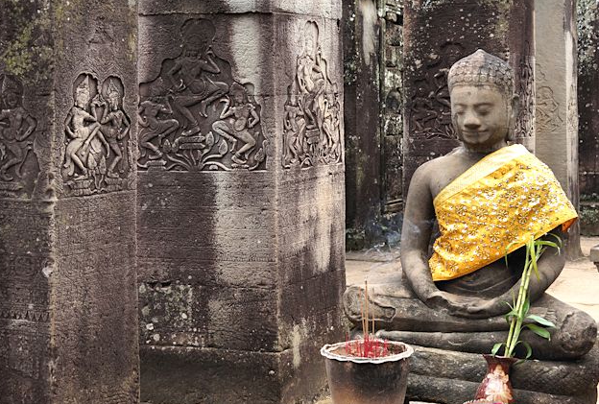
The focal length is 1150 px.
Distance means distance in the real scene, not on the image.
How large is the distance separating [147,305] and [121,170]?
209 cm

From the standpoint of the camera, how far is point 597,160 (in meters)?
14.9

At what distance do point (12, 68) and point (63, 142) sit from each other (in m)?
0.37

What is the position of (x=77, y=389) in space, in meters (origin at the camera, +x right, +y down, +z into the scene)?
(-0.96, 0.80, 4.94)

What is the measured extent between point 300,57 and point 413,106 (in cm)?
143

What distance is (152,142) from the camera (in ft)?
22.8

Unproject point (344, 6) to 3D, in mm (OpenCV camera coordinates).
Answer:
(515, -2260, 13390)

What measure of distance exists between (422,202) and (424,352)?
0.70m

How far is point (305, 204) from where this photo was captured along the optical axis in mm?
7033

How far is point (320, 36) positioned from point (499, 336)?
2.80 metres

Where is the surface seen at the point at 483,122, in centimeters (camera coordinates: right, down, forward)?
(81, -35, 509)

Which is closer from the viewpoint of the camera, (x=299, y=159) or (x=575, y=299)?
(x=299, y=159)

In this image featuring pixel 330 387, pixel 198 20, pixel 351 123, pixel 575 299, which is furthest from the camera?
pixel 351 123

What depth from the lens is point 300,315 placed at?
700 centimetres

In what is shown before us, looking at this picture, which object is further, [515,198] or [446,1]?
[446,1]

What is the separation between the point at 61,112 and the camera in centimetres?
480

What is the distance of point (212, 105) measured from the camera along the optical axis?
6.82 meters

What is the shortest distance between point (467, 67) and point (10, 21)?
1.95m

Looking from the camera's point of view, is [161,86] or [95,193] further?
[161,86]

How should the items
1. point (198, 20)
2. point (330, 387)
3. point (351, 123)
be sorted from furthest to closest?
point (351, 123) → point (198, 20) → point (330, 387)

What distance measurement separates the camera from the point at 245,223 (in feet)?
22.1

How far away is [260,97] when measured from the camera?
6.69 metres

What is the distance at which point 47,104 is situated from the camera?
4.76m
